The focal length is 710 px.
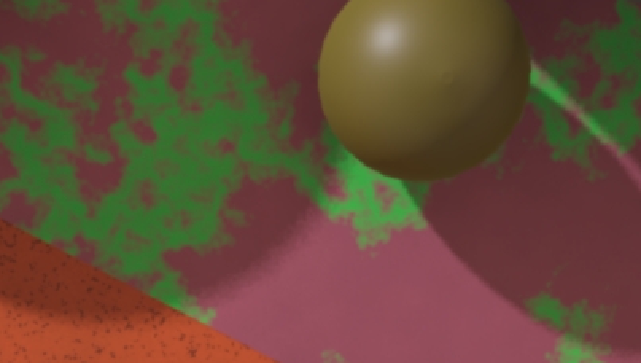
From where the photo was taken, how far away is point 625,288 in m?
0.18

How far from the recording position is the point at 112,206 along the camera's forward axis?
0.17m

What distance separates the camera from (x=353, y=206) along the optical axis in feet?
0.57

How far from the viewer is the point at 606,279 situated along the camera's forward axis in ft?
0.60

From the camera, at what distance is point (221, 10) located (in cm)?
16.7

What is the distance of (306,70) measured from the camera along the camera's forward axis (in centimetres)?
17.0

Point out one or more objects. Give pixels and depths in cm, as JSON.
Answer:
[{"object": "ball", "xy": [423, 74], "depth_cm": 12.9}]

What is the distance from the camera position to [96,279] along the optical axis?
174 mm

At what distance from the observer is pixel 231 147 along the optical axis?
6.73 inches
